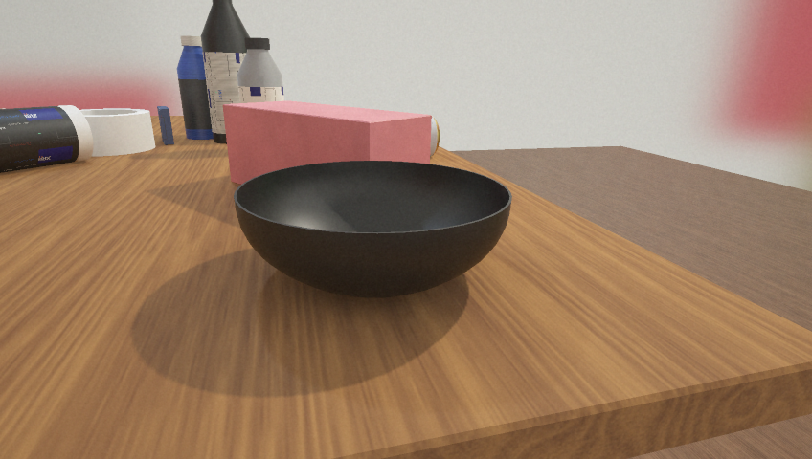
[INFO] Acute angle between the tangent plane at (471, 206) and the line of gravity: 26°
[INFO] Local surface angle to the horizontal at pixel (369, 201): 53°
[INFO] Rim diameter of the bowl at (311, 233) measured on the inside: 147mm
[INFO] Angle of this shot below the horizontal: 20°
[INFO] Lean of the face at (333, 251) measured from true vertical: 9°
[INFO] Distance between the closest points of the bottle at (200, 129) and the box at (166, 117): 25mm
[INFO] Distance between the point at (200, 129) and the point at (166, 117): 62mm
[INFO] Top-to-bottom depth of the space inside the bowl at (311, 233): 44mm
